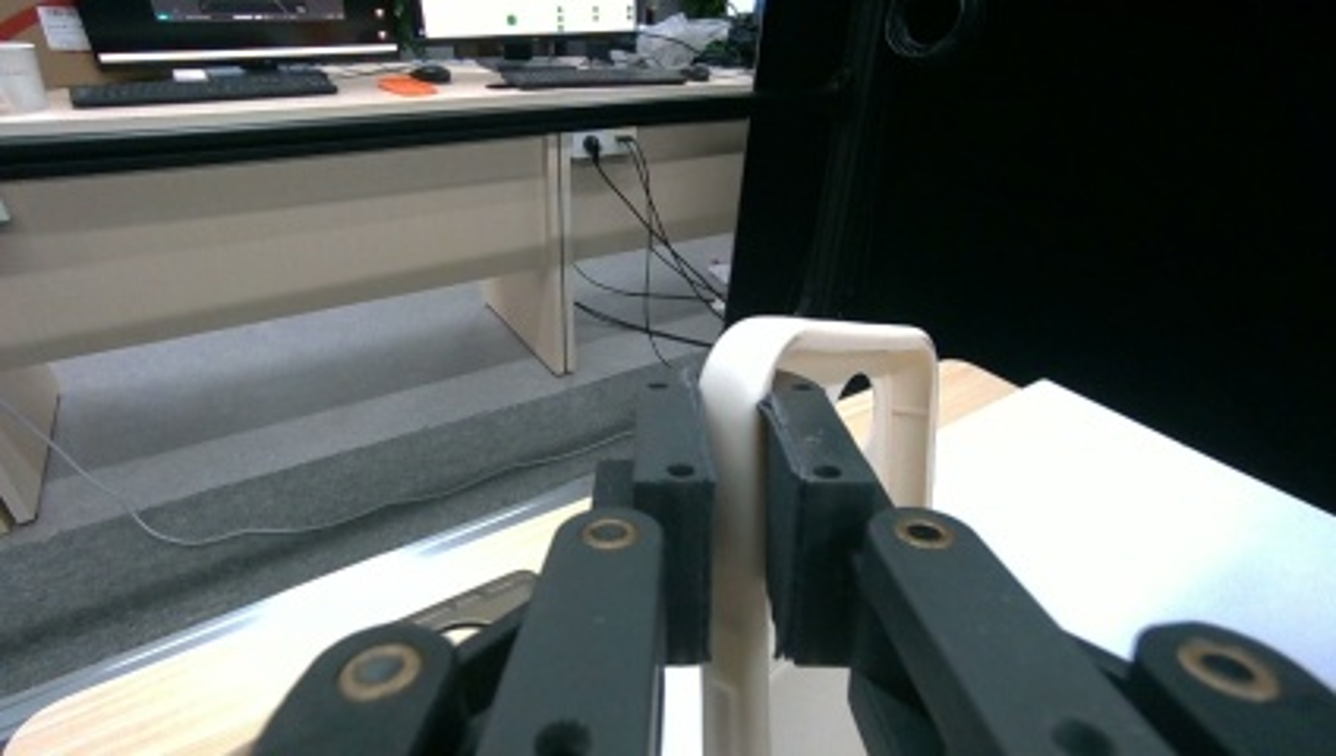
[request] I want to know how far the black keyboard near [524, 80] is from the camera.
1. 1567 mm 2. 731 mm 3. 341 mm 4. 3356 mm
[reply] 1.
